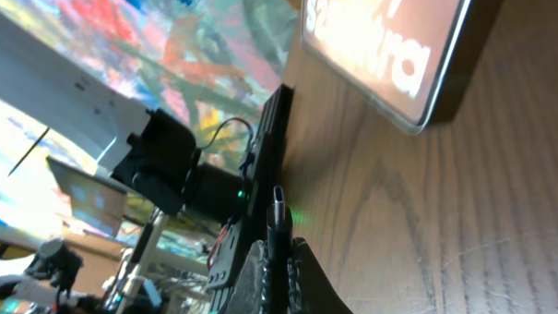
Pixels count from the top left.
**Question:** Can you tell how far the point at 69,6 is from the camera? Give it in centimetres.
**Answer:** Around 86.4 cm

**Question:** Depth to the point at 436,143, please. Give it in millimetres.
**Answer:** Around 176 mm

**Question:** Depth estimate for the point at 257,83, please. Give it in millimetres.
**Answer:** Around 978 mm

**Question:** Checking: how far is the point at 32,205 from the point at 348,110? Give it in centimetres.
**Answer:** Around 327.3 cm

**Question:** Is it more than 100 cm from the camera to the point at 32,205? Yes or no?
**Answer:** Yes

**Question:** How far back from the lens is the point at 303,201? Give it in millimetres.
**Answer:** Around 287 mm

